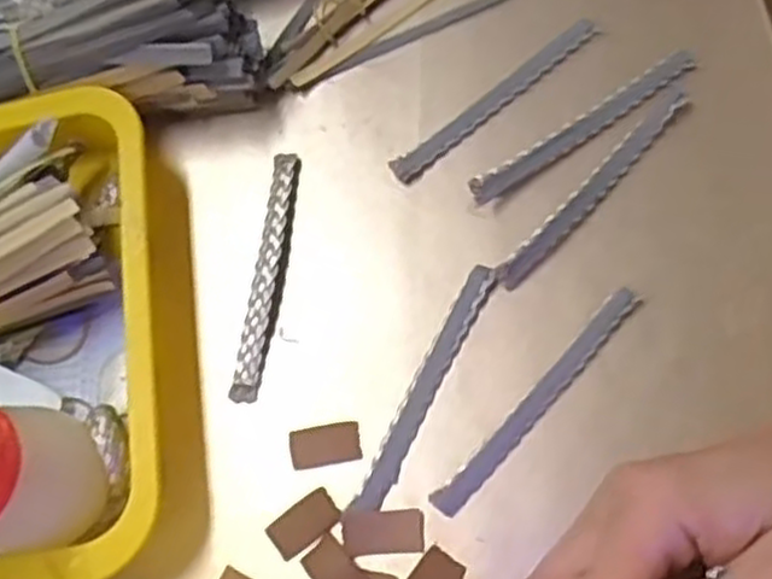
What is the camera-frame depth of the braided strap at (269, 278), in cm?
45.8
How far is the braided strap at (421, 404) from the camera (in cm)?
42.9
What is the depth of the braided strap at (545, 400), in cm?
42.3
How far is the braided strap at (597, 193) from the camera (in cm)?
45.5
